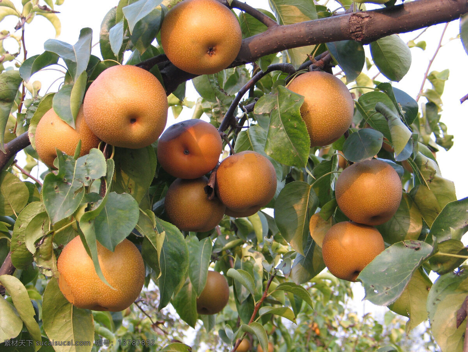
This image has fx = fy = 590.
Of the fruit cluster seen at column 364, row 213 and the golden brown pear seen at column 112, row 270, which sits deeper in the scene?
a) the fruit cluster
b) the golden brown pear
a
With the gripper opened to 200 mm, will the golden brown pear seen at column 112, row 270 fit between the fingers?
a) No
b) Yes
b
Length of the fruit cluster seen at column 364, row 213 (longest side)?
a) 214 mm
b) 138 mm
b
Tell me the width of the fruit cluster seen at column 364, row 213 in the real world.
a) 79 mm
b) 148 mm
a
